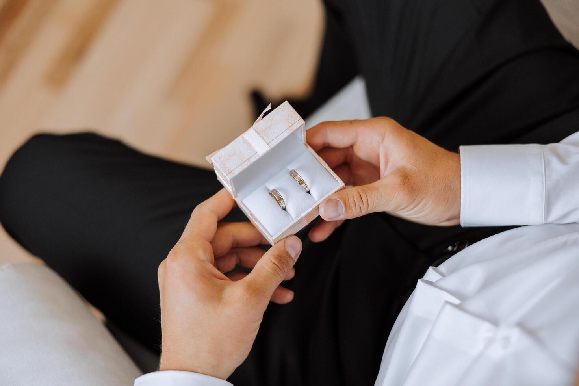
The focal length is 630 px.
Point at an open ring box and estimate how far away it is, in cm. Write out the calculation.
Position in the image: (273, 172)
Edges: (255, 122), (297, 231)
Size in the image = sqrt((297 - 255)^2 + (231 - 122)^2) = 117 px
True size ≈ 9.3 cm
Depth = focal length * true size / size in the image = 630 * 9.3 / 117 = 50.1 cm
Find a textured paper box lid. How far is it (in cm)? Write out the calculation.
Position in the image: (255, 142)
Edges: (216, 172), (295, 112)
Size in the image = sqrt((295 - 216)^2 + (172 - 112)^2) = 99 px
True size ≈ 7.4 cm
Depth = focal length * true size / size in the image = 630 * 7.4 / 99 = 47.1 cm
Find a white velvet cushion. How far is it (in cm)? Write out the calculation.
Position in the image: (290, 193)
Edges: (256, 218), (325, 169)
Size in the image = sqrt((325 - 256)^2 + (218 - 169)^2) = 85 px
True size ≈ 6.8 cm
Depth = focal length * true size / size in the image = 630 * 6.8 / 85 = 50.4 cm
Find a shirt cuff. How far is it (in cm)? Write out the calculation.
Position in the image: (502, 185)
Edges: (461, 192), (544, 177)
Size in the image = sqrt((544 - 461)^2 + (192 - 177)^2) = 84 px
True size ≈ 6.8 cm
Depth = focal length * true size / size in the image = 630 * 6.8 / 84 = 51.0 cm
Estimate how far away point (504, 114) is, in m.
0.562
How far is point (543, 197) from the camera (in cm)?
49.4
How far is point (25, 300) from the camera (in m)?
0.506
